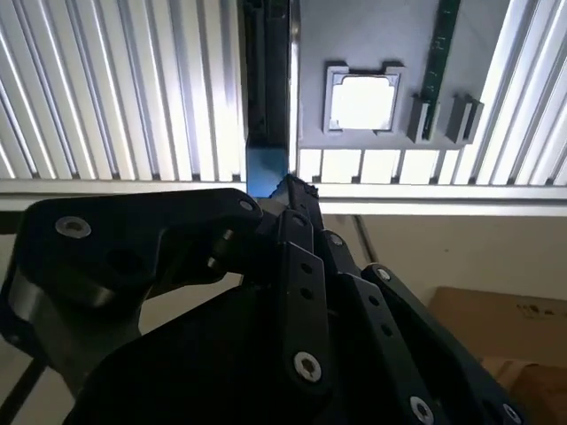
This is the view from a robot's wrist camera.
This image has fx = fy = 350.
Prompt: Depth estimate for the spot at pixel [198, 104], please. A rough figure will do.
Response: Approx. 31 centimetres

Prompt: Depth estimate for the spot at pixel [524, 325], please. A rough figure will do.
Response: Approx. 132 centimetres

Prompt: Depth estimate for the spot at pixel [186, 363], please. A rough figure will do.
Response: Approx. 6 centimetres

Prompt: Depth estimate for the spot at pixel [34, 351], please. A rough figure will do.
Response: Approx. 7 centimetres

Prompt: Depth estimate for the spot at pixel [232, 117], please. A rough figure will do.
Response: Approx. 32 centimetres

